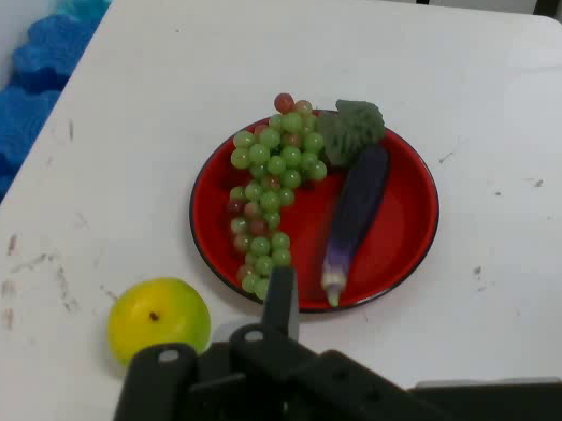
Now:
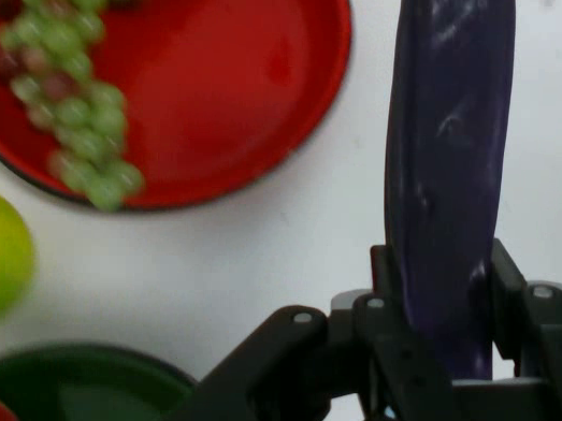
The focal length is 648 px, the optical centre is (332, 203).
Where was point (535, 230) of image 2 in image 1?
[539, 330]
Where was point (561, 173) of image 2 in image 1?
[554, 293]
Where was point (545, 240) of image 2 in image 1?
[546, 337]
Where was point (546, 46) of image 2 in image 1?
[538, 213]
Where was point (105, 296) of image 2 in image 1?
hidden
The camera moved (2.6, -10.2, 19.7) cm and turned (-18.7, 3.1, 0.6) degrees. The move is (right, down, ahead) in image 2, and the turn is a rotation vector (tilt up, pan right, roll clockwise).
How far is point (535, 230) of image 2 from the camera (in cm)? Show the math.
Same point in image 1: (539, 330)
Lens distortion: small
With the camera's turn undone = (539, 330) rotated by (18.7, -3.1, -0.6) degrees = (499, 114)
Disparity in y = 114 - 230 = -116 px
Pixels from centre = 114 - 203 = -89 px
Depth = (focal length * move down - pixels from centre * move ahead) / disparity = (648 * (-10.2) - (-89) * 19.7) / (-116) = (-6609.6 - (-1753.3)) / (-116) = -4856.3 / (-116) = 41.9 cm
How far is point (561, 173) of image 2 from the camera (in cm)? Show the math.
Same point in image 1: (554, 293)
Lens distortion: small
With the camera's turn undone = (554, 293) rotated by (18.7, -3.1, -0.6) degrees = (517, 78)
Disparity in y = 78 - 173 = -95 px
Pixels from centre = 78 - 203 = -125 px
Depth = (focal length * move down - pixels from centre * move ahead) / disparity = (648 * (-10.2) - (-125) * 19.7) / (-95) = (-6609.6 - (-2462.5)) / (-95) = -4147.1 / (-95) = 43.7 cm
